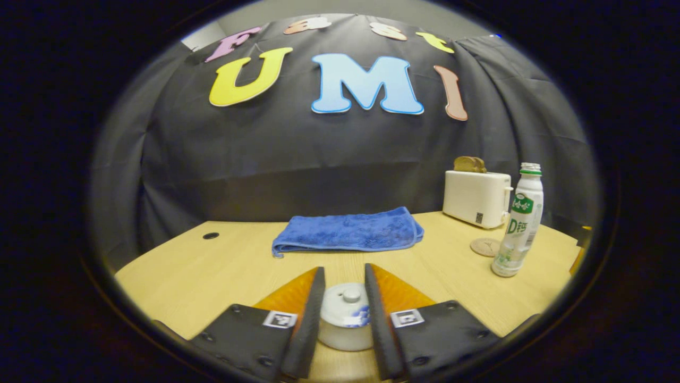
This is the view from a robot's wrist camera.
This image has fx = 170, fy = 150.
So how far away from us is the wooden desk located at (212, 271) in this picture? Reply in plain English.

Looking through the camera, the wooden desk located at (212, 271) is about 264 mm away.

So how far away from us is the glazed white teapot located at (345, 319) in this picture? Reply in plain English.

Looking through the camera, the glazed white teapot located at (345, 319) is about 105 mm away.

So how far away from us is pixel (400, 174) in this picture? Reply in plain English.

Looking through the camera, pixel (400, 174) is about 552 mm away.

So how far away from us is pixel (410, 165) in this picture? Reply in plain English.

Looking through the camera, pixel (410, 165) is about 547 mm away.

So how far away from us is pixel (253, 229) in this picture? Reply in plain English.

Looking through the camera, pixel (253, 229) is about 535 mm away.

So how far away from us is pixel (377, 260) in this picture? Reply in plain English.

Looking through the camera, pixel (377, 260) is about 326 mm away.

